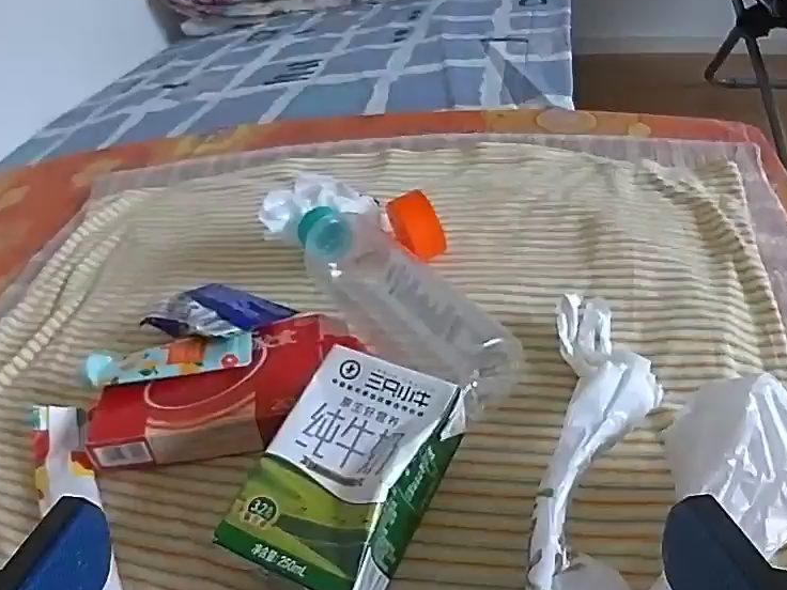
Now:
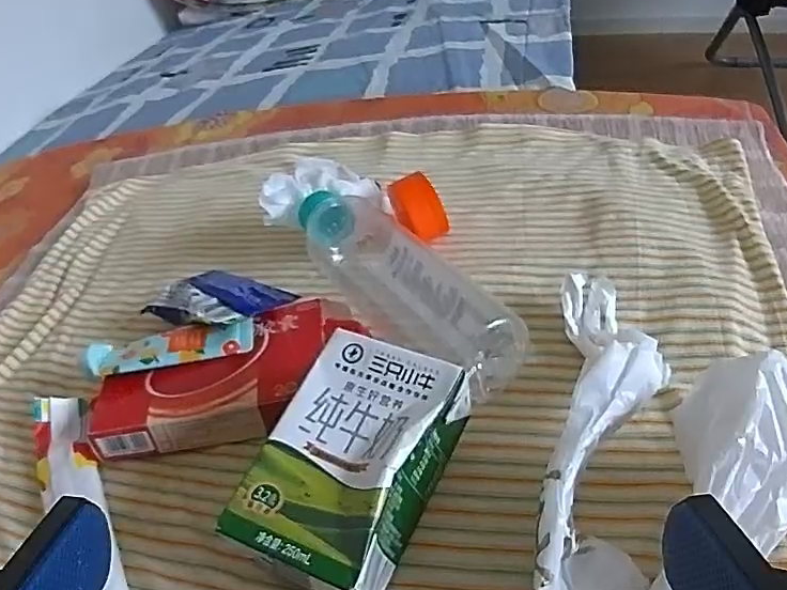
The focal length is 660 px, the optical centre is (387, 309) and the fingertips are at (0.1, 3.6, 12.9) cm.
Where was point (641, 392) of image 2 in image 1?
[633, 412]
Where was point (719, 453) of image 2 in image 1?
[709, 473]
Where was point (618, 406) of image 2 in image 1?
[610, 425]
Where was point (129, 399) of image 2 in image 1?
[128, 409]
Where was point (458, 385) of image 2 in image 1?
[453, 403]
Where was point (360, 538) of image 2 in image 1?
[355, 551]
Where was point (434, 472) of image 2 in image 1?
[428, 488]
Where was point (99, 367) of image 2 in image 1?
[98, 377]
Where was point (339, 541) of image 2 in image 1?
[334, 554]
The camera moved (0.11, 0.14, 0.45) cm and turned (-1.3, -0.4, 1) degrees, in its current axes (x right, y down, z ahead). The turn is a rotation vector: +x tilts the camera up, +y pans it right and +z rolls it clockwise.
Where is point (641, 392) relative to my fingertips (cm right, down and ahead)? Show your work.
Same point in image 1: (633, 412)
Lens distortion: small
With the camera's turn undone = (633, 412) rotated by (1.3, 0.4, -1) degrees = (639, 393)
Parallax in x = 639 - 641 = -2 px, too small to triangulate
Depth ≈ 26.1 cm
Right of the camera ≈ 10.7 cm
Down from the camera ≈ 3.5 cm
Offset = (right, down, depth) - fingertips = (10.7, 3.5, 26.1) - (0.1, 3.6, 12.9) = (10.6, -0.1, 13.2) cm
Would closing now pinch that exact spot? no
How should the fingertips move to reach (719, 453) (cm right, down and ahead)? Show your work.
Same point in image 1: (709, 473)
Lens distortion: too large to triangulate
Depth ≈ 21.7 cm
Right of the camera ≈ 12.2 cm
Down from the camera ≈ 5.3 cm
Offset = (right, down, depth) - fingertips = (12.2, 5.3, 21.7) - (0.1, 3.6, 12.9) = (12.1, 1.7, 8.8) cm
Would closing now pinch that exact spot? no
